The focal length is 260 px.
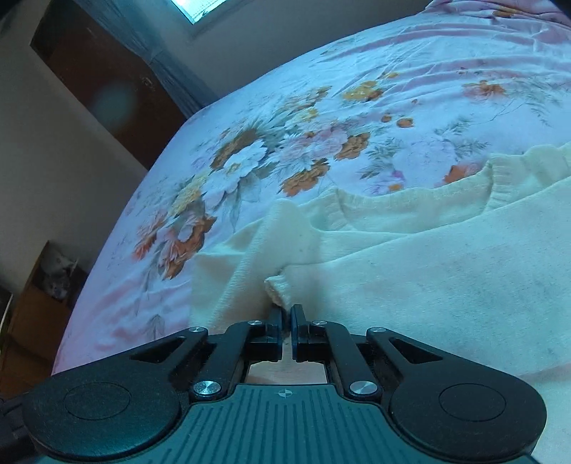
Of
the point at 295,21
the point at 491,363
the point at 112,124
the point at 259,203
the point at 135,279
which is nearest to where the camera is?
the point at 491,363

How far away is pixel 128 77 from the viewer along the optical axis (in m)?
1.48

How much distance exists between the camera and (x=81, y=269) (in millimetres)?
1620

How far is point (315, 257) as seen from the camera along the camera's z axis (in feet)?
0.59

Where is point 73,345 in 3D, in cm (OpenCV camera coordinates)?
(-49.4, 23.1, 44.8)

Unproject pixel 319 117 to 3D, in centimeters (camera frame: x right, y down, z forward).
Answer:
(5.3, -19.8, 37.3)

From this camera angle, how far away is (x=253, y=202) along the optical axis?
324mm

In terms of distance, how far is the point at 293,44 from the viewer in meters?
1.25

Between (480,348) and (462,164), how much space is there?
0.16m

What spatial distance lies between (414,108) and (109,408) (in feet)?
1.19

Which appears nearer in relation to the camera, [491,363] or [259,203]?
[491,363]

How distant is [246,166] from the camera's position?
1.314 feet

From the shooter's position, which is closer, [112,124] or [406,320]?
[406,320]

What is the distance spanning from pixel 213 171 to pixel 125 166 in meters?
2.29

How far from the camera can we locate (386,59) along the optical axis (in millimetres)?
393

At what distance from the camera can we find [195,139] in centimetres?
76.3

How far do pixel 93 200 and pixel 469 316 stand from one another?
8.346 feet

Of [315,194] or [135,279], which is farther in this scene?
[135,279]

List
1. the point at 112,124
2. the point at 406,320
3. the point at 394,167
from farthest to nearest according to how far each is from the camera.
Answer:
the point at 112,124 → the point at 394,167 → the point at 406,320

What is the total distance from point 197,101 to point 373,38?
4.531 feet

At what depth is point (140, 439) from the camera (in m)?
0.04

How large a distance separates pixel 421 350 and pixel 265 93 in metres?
0.74

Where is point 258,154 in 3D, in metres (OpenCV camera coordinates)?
(-0.040, -0.145, 0.402)
